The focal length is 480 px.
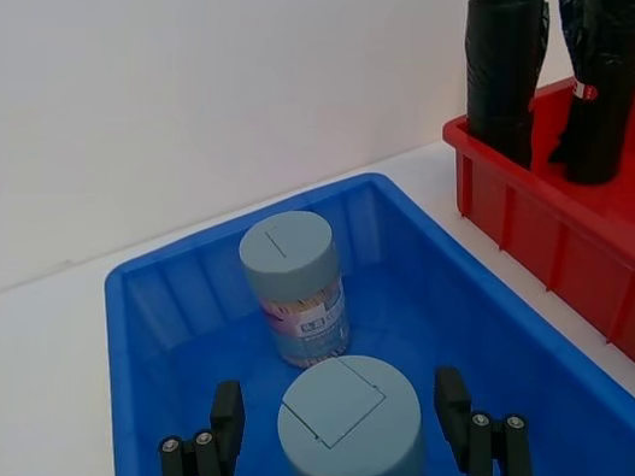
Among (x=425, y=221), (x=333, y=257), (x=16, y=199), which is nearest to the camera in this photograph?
(x=333, y=257)

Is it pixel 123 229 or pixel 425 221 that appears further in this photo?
pixel 123 229

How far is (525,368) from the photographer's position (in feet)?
0.67

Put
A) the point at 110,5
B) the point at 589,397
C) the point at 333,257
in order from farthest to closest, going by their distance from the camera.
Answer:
the point at 110,5 > the point at 333,257 > the point at 589,397

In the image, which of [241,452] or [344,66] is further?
[344,66]

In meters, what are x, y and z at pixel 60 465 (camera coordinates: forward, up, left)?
(0.259, -0.124, 0.140)

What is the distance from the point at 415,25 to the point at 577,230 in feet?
0.76

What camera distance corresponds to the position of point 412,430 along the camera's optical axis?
0.16 m

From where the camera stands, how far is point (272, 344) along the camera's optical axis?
29.6 cm

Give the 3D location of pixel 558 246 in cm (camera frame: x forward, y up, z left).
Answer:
(26.6, -0.5, -13.6)

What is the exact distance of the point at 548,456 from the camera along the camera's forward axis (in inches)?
8.25

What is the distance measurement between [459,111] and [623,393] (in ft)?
1.11

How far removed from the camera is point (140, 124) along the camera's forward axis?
35.2cm

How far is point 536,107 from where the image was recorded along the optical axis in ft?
1.13

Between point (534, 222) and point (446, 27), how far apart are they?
0.20 metres

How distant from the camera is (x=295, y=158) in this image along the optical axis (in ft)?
1.36

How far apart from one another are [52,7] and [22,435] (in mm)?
261

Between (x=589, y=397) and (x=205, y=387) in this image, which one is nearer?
(x=589, y=397)

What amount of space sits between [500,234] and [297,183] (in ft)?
0.61

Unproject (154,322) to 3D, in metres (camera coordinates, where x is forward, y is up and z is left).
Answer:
(0.290, -0.051, 0.099)

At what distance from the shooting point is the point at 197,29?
33.1cm

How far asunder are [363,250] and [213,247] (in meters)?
0.10

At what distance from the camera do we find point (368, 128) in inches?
16.76
